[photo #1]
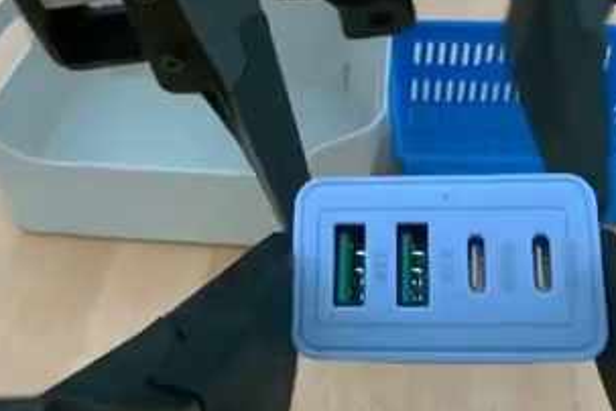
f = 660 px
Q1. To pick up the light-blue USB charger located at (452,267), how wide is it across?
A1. around 1.0 inches

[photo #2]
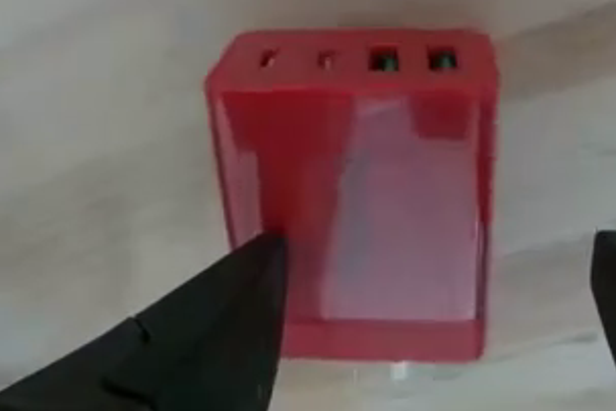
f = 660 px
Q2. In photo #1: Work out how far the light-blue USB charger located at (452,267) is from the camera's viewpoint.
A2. around 3.7 inches

